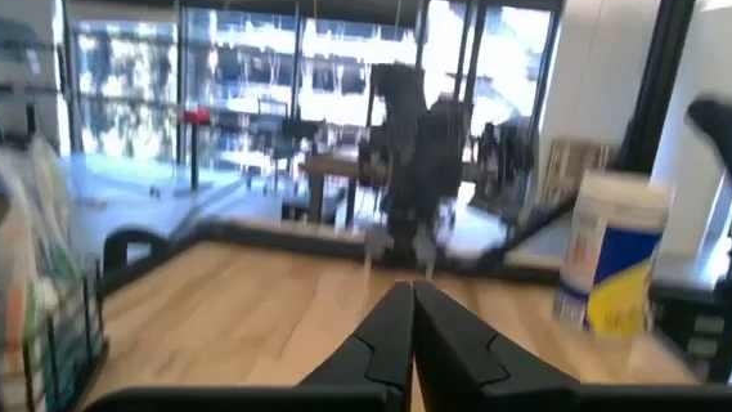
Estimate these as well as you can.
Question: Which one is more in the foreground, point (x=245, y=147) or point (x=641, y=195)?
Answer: Point (x=641, y=195)

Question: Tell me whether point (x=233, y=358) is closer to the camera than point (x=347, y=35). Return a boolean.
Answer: True

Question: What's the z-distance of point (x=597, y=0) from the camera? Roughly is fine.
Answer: 363 centimetres

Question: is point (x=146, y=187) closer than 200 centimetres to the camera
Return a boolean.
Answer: False

